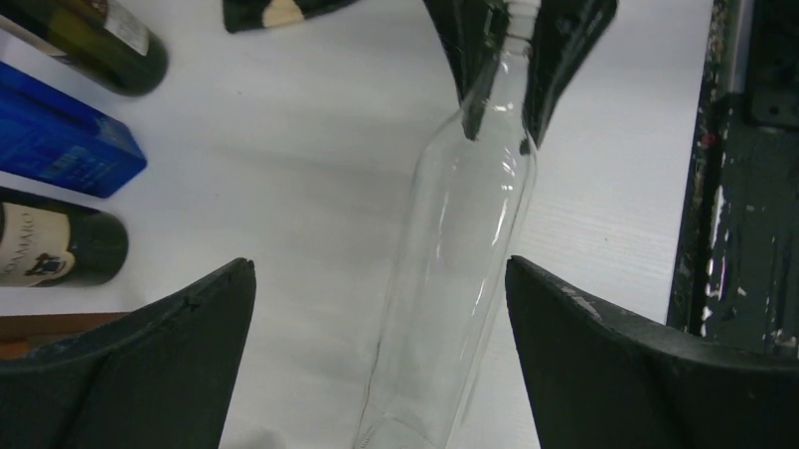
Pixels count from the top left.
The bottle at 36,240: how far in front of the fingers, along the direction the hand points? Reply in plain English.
Moving straight along its axis, the tool tip reaches the level of the bottle at 36,240 after 10.4 centimetres.
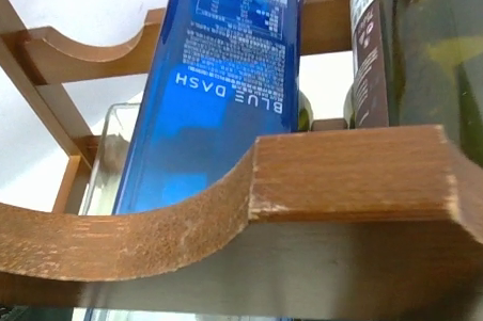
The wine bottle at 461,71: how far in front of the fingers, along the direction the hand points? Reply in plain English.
Moving straight along its axis, the tool tip reaches the level of the wine bottle at 461,71 after 5.6 centimetres.
